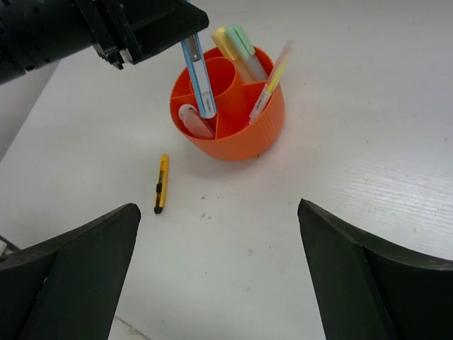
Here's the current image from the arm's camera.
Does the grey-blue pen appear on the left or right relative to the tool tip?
left
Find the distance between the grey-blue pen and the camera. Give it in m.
0.281 meters
